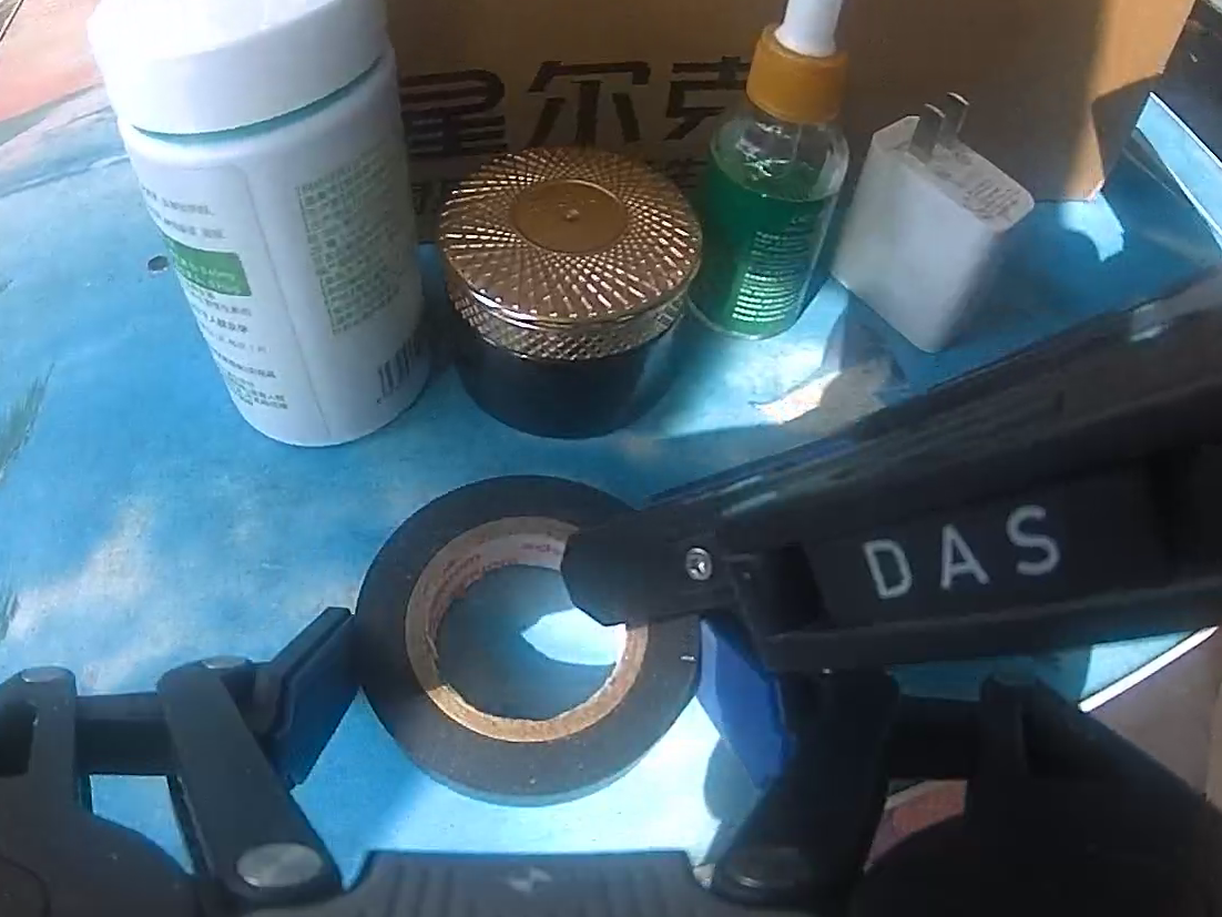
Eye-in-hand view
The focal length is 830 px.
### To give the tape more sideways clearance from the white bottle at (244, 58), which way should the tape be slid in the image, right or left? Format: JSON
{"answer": "right"}

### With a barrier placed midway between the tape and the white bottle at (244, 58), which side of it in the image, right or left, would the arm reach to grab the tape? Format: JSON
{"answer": "right"}

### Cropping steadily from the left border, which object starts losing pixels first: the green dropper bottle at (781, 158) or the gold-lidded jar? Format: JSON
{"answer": "the gold-lidded jar"}

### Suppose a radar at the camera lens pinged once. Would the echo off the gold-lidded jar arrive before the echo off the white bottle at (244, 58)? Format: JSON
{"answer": "no"}

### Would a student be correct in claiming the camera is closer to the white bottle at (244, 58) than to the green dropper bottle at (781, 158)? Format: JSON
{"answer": "yes"}

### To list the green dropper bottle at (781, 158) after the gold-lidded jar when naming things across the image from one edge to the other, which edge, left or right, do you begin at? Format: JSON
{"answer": "left"}

